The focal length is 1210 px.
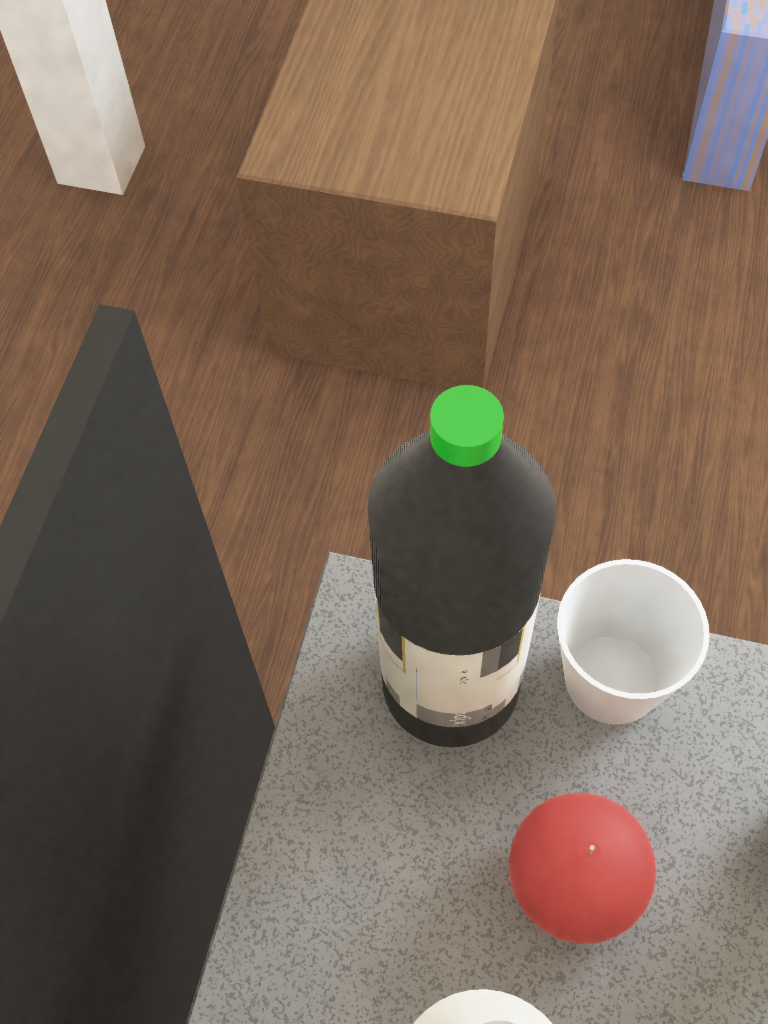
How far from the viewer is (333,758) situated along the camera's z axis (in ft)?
2.461

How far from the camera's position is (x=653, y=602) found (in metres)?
0.736

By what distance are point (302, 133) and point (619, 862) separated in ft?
3.889

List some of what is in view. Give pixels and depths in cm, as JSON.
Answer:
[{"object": "bottle", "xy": [458, 569], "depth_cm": 54.0}]

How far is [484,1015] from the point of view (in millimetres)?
478

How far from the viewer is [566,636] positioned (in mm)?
727

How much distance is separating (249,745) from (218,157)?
1279 millimetres

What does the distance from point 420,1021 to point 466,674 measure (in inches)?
7.42

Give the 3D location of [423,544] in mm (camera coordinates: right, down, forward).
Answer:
(18, 14, 538)

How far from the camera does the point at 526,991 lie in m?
0.683

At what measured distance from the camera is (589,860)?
2.110 ft

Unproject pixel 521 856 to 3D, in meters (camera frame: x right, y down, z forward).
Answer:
(0.075, 0.188, 0.663)

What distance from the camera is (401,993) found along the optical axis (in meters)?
0.685

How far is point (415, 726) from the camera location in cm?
73.6

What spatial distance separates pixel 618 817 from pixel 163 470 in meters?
0.334

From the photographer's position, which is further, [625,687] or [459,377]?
[459,377]

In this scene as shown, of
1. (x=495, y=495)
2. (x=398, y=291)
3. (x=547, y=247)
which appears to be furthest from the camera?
(x=547, y=247)

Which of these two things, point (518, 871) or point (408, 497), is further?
point (518, 871)
